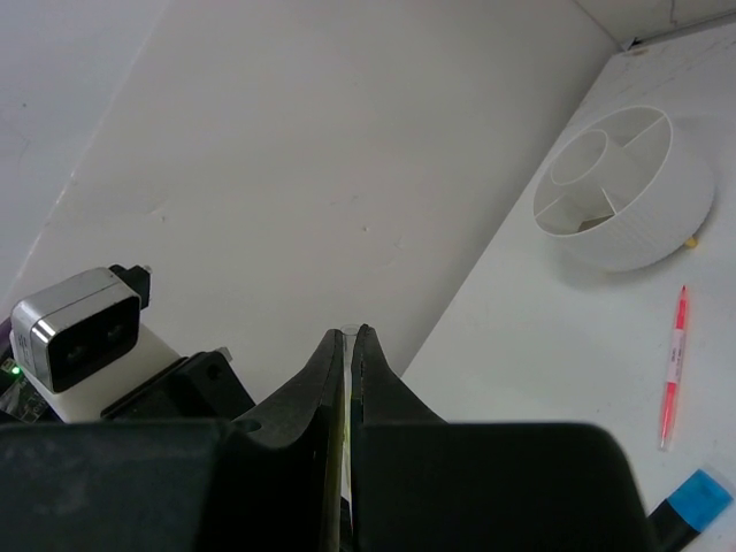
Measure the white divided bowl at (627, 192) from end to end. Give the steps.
Physical size: about 14.1 cm
Edges: (572, 140), (678, 247)
Apparent size = sqrt((678 - 572)^2 + (247 - 140)^2) = 151 px
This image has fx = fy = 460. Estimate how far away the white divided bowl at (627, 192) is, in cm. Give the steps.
Depth = focal length * physical size / apparent size = 460 * 14.1 / 151 = 43.0 cm
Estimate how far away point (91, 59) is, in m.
0.570
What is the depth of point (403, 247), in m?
0.718
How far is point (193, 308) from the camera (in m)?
0.664
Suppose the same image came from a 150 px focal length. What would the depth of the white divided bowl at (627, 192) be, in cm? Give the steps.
Depth = focal length * physical size / apparent size = 150 * 14.1 / 151 = 14.0 cm
